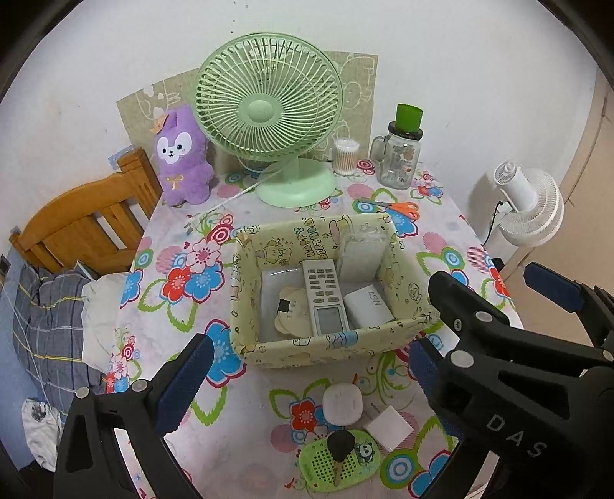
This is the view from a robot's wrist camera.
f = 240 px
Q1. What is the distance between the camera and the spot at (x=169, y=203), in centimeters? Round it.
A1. 46 centimeters

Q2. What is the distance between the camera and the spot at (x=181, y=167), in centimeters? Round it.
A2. 40 centimeters

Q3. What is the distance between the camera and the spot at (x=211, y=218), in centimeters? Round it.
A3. 44 centimeters

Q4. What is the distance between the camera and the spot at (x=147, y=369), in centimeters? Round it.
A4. 27 centimeters

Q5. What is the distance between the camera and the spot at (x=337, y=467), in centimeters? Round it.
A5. 19 centimeters

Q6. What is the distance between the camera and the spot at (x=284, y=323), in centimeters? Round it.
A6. 29 centimeters

